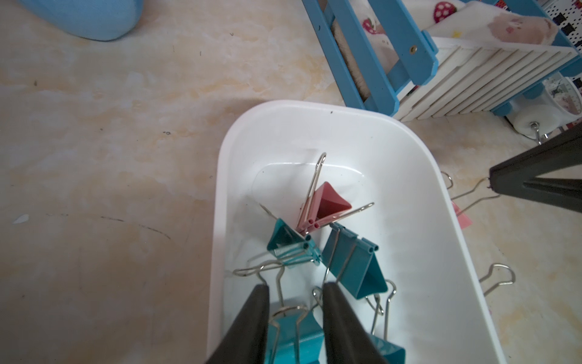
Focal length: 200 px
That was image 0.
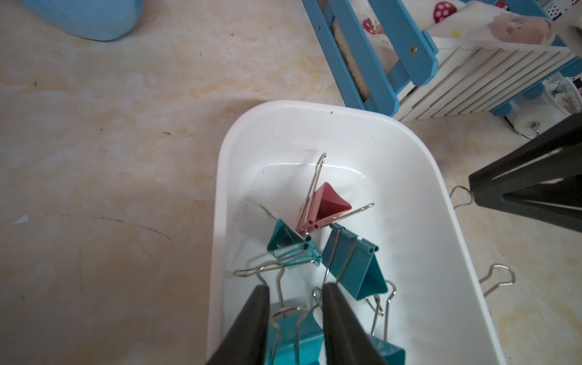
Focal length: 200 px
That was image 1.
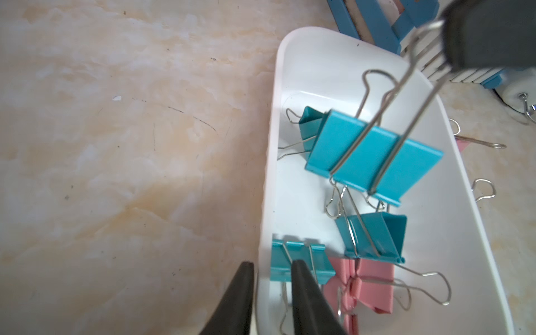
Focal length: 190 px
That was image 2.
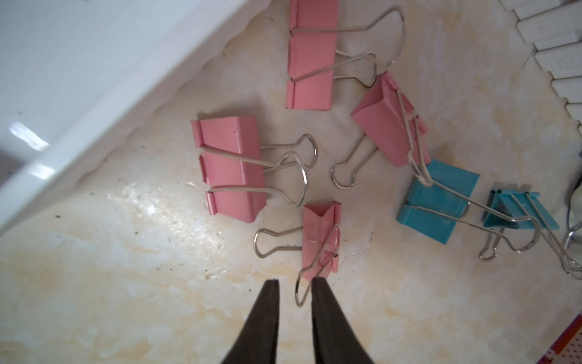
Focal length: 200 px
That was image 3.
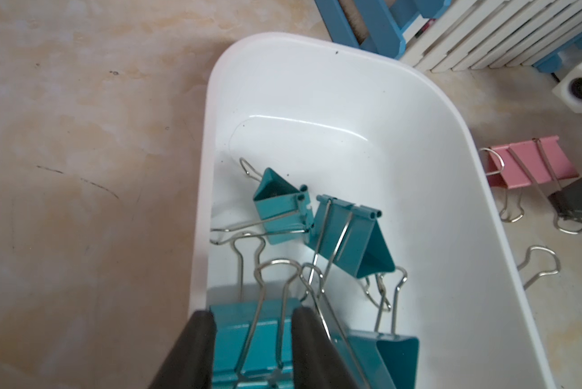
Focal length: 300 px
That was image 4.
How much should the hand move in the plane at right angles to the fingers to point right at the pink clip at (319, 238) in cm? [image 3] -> right: 1.6 centimeters; up: 0.0 centimeters
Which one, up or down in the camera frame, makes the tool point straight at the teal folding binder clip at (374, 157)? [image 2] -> up
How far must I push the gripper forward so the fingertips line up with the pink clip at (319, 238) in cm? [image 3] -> about 3.6 centimeters
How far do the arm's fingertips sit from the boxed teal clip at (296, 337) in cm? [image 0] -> about 4.9 centimeters
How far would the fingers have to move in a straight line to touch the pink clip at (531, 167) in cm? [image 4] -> about 26.3 centimeters
